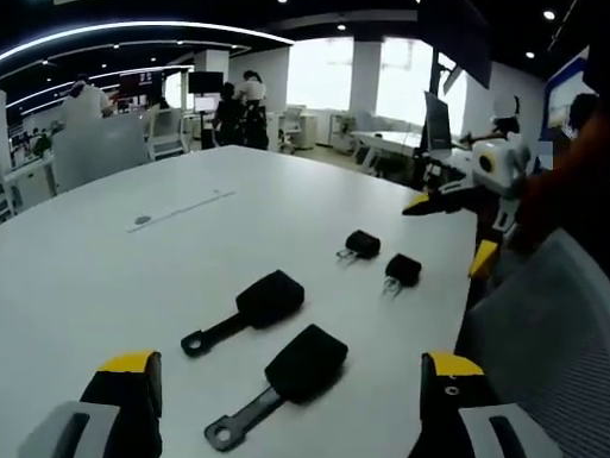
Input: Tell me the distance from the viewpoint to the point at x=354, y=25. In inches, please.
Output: 147.3
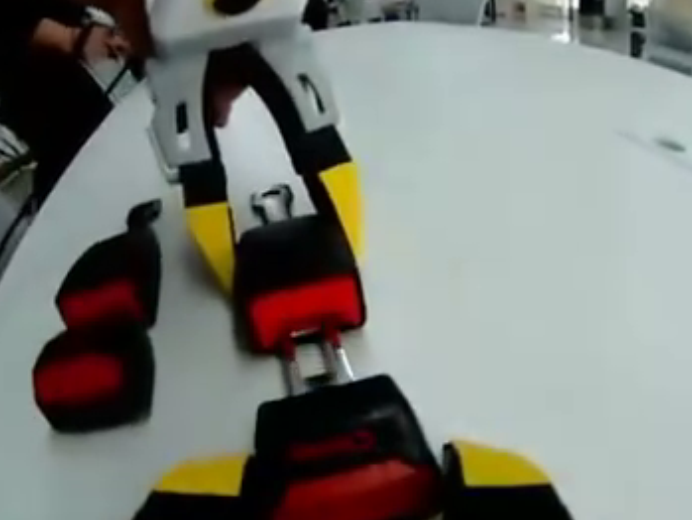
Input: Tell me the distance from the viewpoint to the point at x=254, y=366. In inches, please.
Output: 6.6
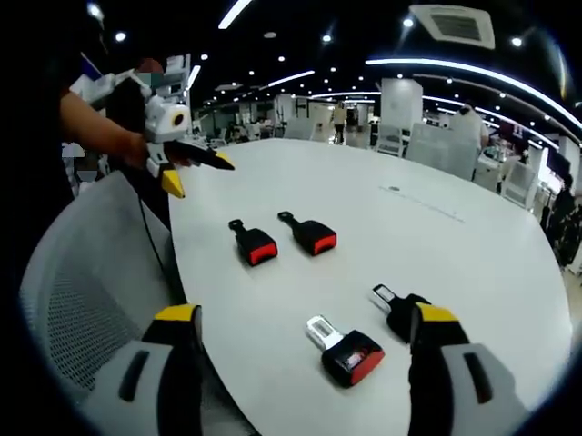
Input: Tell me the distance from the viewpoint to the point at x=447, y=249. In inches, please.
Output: 11.6
